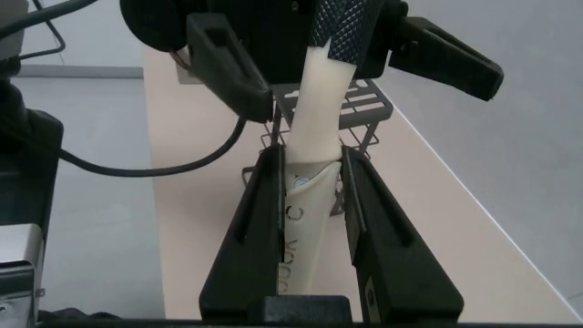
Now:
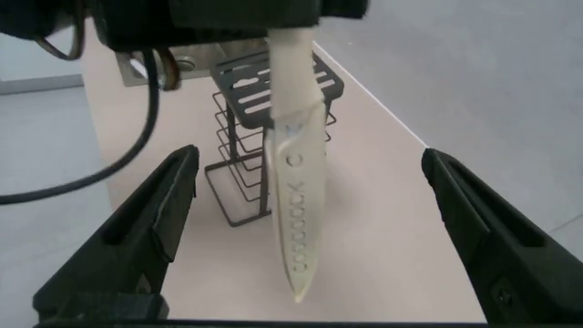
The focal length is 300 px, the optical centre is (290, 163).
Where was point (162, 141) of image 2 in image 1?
[207, 140]
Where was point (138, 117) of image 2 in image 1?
[190, 116]
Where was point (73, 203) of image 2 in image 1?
[109, 186]
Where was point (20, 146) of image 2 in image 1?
[73, 126]
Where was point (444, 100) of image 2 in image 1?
[488, 140]
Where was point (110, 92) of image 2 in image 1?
[167, 88]
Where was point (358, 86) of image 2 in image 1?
[400, 114]
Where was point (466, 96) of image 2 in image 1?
[513, 139]
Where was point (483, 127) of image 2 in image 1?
[527, 172]
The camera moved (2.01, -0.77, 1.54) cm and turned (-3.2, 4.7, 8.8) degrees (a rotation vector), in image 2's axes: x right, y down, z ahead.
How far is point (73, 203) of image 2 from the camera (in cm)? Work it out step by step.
Match in image 1: (109, 186)
Lens distortion: small
Corrected for the turn = (109, 186) rotated by (3.2, -4.7, -8.8) degrees = (80, 201)
Parallax in x = 80 − 73 = 7 px, too small to triangulate
Depth ≈ 128.4 cm
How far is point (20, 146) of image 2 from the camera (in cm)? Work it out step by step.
Match in image 1: (73, 126)
Lens distortion: small
Corrected for the turn = (73, 126) rotated by (3.2, -4.7, -8.8) degrees = (27, 144)
Parallax in x = 27 − 20 = 7 px, too small to triangulate
Depth ≈ 142.1 cm
